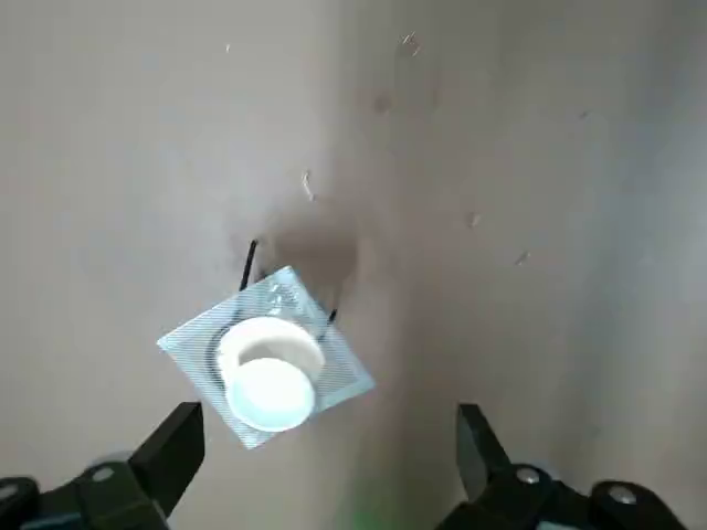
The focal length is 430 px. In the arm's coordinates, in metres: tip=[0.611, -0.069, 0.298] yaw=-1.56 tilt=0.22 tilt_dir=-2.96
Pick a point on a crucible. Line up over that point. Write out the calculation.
Crucible: pixel (266, 375)
Spot straight below the gripper: (340, 221)
Offset right in the image: about -0.057 m
Offset up in the image: about -0.085 m
Image right, in the arm's axes = (cos(yaw), sin(yaw)) = (cos(-1.56), sin(-1.56)) = (0.011, -1.000)
Image up, in the arm's axes = (-sin(yaw), cos(yaw)) = (1.000, 0.011)
Move = offset right * image right + offset up * image up = -0.057 * (0.011, -1.000) + (-0.085) * (1.000, 0.011) = (-0.086, 0.056) m
Target = tip + move = (0.611, -0.069) + (-0.086, 0.056) = (0.525, -0.013) m
Distance to move = sqrt((-0.086)^2 + 0.056^2) = 0.103 m
Already lined up (within 0.02 m)? 0.103 >= 0.02, so no
